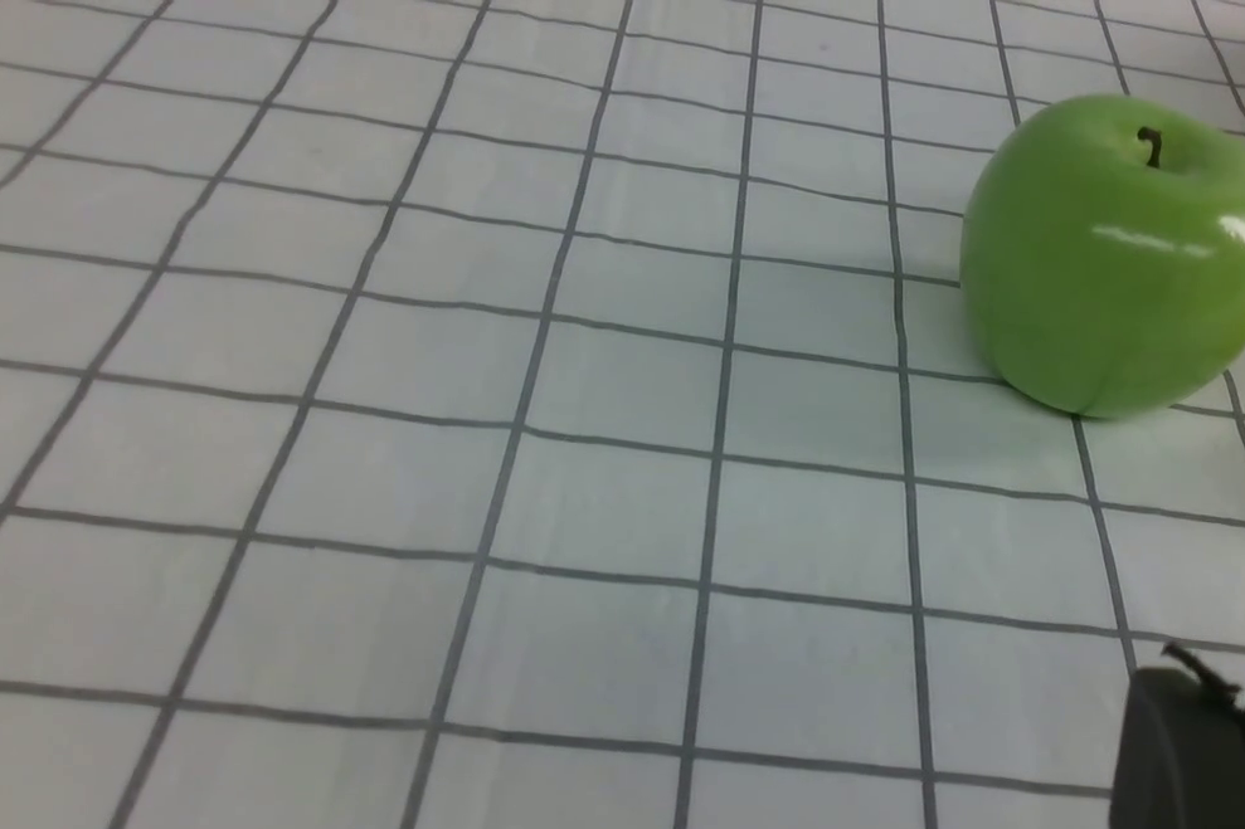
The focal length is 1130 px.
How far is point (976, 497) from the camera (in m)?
0.28
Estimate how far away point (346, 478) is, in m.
0.26
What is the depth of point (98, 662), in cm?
21.8
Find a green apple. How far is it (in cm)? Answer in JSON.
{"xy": [1122, 224], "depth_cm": 26.2}
